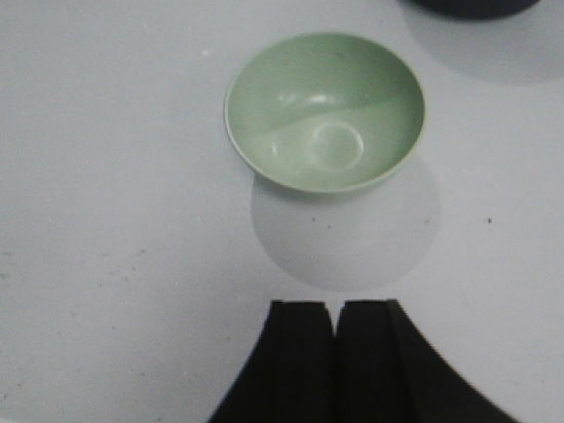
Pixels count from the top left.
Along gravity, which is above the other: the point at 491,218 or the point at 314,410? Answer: point at 314,410
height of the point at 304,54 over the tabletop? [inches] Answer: 1.4
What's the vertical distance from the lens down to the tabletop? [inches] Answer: 12.9
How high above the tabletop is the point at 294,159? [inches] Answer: 0.0
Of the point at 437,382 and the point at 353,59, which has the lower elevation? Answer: point at 353,59
